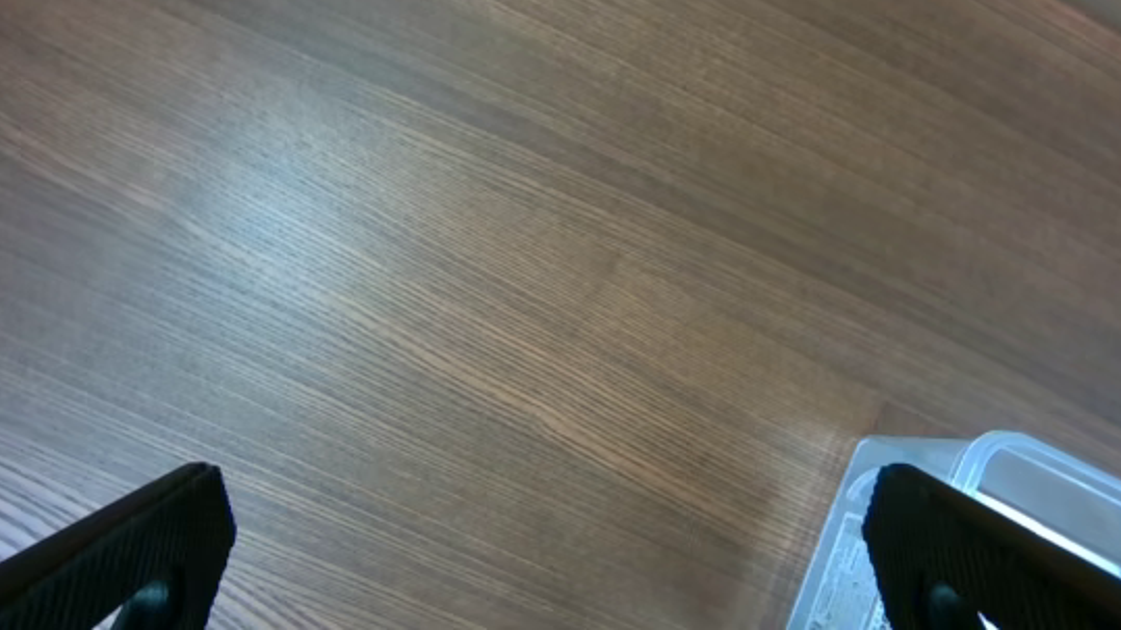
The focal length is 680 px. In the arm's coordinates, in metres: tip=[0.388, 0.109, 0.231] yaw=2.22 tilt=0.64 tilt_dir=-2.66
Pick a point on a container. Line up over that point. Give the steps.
Container: at (1067, 502)
Going straight down, the gripper lands at: (491, 411)
Offset right in the picture ≈ 0.315 m
Offset up in the picture ≈ -0.048 m
Picture right, in the arm's axes = (cos(yaw), sin(yaw)) = (cos(2.22), sin(2.22)) = (-0.605, 0.797)
Picture up, in the arm's axes = (-sin(yaw), cos(yaw)) = (-0.797, -0.605)
Move = offset right × picture right + offset up × picture up = 0.315 × (-0.605, 0.797) + (-0.048) × (-0.797, -0.605) = (-0.152, 0.280) m
New position = tip + move = (0.388, 0.109) + (-0.152, 0.280) = (0.236, 0.389) m
Distance to move = √((-0.152)² + 0.280²) = 0.319 m
Lined up before the move (within 0.02 m)? 0.319 ≥ 0.02, so no
